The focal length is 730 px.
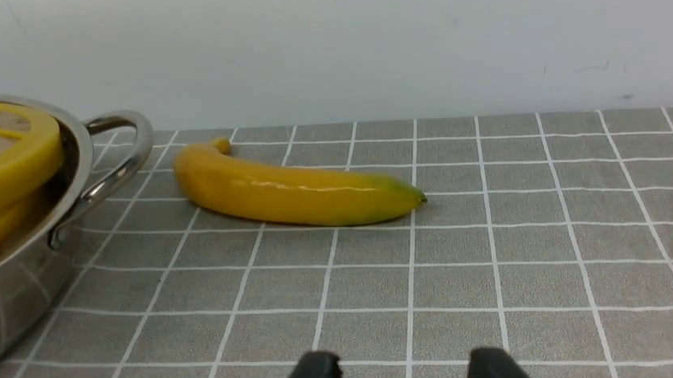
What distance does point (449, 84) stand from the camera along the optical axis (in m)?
0.575

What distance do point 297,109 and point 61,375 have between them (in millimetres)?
304

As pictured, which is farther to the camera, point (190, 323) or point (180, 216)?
point (180, 216)

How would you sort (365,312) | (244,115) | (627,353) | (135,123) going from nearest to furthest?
(627,353) < (365,312) < (135,123) < (244,115)

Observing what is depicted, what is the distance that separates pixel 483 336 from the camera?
14.05 inches

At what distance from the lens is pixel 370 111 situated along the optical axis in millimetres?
594

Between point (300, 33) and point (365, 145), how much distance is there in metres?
0.098

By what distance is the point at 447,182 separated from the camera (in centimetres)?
50.1

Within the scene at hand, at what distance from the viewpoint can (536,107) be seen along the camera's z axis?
579mm

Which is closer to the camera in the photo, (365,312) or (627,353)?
(627,353)

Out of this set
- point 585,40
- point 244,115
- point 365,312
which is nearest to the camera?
point 365,312

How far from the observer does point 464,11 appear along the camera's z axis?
1.773ft

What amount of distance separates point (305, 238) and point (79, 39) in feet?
0.868

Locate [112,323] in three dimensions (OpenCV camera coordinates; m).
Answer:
(-0.118, 0.071, 0.393)

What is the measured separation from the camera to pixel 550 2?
1.740ft

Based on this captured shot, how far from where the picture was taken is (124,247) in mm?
460

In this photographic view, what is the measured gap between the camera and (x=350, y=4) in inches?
21.47

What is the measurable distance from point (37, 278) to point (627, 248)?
0.317 m

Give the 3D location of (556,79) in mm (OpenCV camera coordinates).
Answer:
(171, -85, 564)

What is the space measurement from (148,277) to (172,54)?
220 mm

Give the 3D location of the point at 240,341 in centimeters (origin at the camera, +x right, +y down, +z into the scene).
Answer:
(-4.9, 7.8, 37.0)

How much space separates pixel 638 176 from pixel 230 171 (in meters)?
0.271

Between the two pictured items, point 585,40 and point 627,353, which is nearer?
point 627,353
